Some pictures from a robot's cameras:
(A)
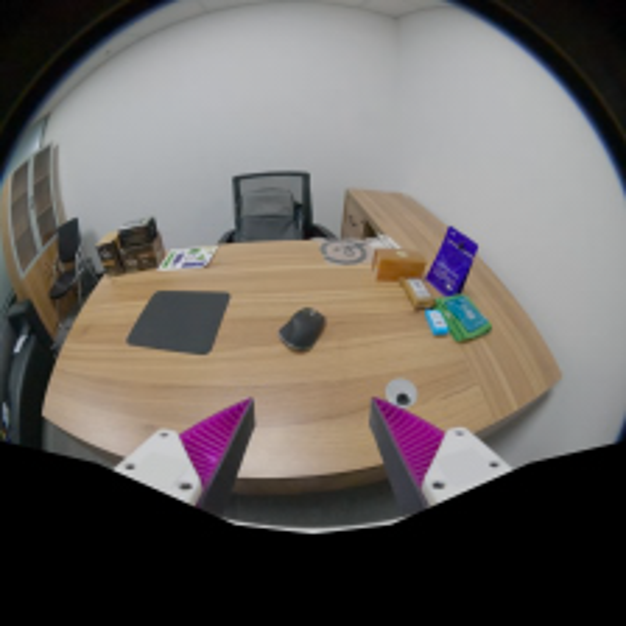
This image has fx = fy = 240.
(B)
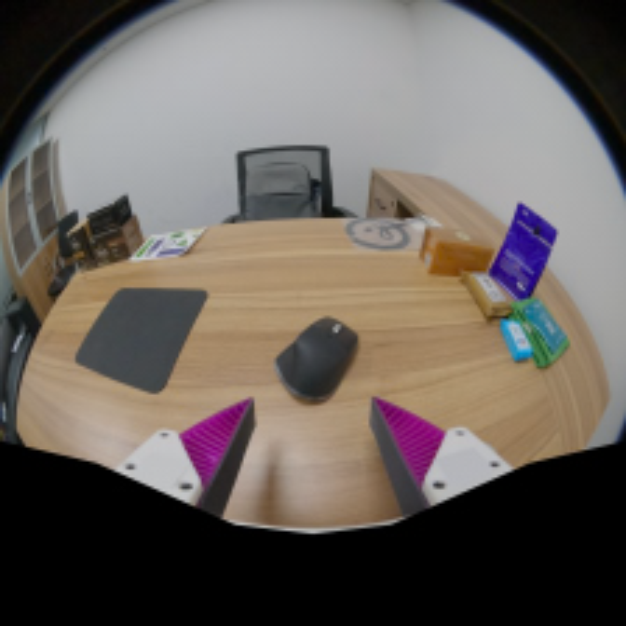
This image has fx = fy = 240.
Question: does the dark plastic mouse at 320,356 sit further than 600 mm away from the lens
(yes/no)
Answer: No

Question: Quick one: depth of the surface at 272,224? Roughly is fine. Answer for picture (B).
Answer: 597 mm or so.

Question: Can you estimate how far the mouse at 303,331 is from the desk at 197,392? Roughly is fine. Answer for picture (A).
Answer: approx 250 mm

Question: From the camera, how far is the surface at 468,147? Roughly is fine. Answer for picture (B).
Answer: 861 mm or so.

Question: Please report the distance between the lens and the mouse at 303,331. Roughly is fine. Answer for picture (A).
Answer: 501 mm from the camera.

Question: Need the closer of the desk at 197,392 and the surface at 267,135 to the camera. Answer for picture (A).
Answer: The desk at 197,392 is closer to the camera.

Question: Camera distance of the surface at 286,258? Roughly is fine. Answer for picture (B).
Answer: Its depth is about 477 mm.

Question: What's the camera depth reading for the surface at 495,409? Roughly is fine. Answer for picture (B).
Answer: Close to 239 mm.

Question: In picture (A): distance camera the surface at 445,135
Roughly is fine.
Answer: Roughly 954 mm.

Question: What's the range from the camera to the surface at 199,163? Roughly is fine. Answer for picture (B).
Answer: It's about 1345 mm away.

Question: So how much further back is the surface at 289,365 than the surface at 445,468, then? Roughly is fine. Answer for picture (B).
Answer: The surface at 289,365 is 211 mm farther back.

